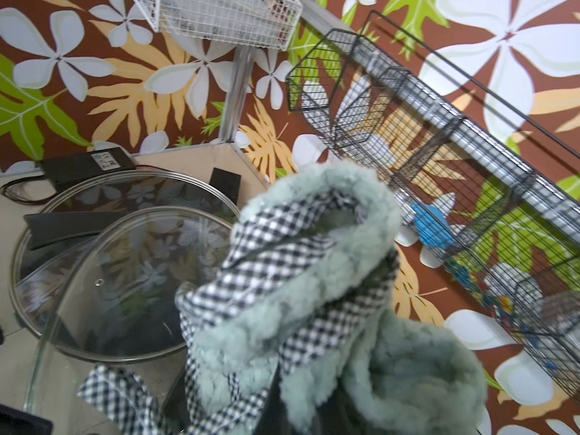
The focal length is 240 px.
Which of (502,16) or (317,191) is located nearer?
(317,191)

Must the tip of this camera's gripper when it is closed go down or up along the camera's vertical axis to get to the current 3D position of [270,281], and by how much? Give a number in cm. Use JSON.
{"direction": "up", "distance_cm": 3.5}

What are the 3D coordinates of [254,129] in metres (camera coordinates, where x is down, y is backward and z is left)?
(-0.244, -0.731, 0.105)

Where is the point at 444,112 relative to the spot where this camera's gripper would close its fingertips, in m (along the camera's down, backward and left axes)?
(-0.202, -0.271, -0.234)

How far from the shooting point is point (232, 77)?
2.232 feet

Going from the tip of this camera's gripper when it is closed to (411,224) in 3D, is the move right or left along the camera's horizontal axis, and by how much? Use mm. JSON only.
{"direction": "right", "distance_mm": 172}

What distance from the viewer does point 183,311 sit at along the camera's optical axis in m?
0.07

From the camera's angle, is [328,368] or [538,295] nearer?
[328,368]

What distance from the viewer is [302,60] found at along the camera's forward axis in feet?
1.76

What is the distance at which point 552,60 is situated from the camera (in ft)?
0.96

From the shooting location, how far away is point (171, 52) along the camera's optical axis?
0.54 meters

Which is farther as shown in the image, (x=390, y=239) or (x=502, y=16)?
(x=502, y=16)

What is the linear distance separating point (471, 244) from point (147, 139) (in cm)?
75.6

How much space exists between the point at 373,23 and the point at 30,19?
54.1 cm

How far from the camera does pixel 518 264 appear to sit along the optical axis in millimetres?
381

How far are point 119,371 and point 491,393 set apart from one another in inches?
26.19

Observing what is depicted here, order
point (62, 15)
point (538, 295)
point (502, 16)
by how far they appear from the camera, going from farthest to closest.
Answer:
point (62, 15), point (538, 295), point (502, 16)

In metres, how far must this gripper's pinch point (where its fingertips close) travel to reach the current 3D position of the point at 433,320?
0.55

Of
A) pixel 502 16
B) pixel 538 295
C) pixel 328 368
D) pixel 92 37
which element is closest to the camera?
pixel 328 368

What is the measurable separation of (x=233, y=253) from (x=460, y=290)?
1.759 feet

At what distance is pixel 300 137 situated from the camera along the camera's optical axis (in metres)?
0.62

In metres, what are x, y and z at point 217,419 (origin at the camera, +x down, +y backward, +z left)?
(0.068, -0.090, 0.026)

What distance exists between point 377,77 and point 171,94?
0.48 meters

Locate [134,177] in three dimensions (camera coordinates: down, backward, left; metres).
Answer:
(-0.067, -0.454, 0.281)

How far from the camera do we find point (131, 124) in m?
0.59

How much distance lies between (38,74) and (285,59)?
1.504 feet

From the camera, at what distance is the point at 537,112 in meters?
0.32
